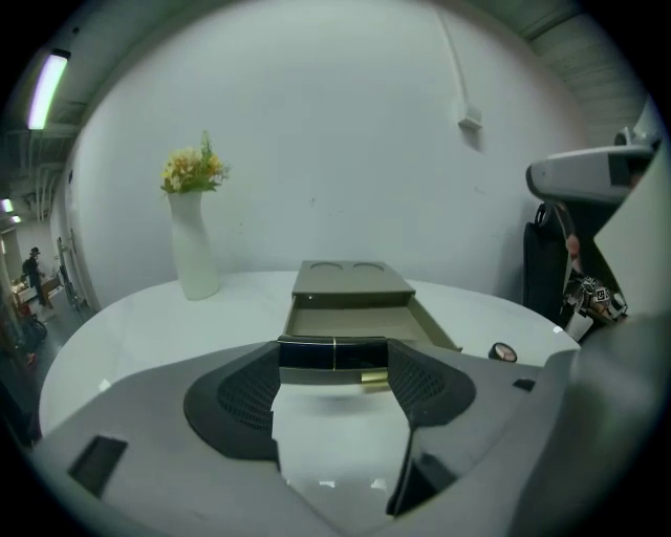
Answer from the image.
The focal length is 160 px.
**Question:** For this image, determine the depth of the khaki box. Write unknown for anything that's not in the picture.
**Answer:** Around 31.9 centimetres

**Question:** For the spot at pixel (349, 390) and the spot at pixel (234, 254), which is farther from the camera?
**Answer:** The spot at pixel (234, 254)

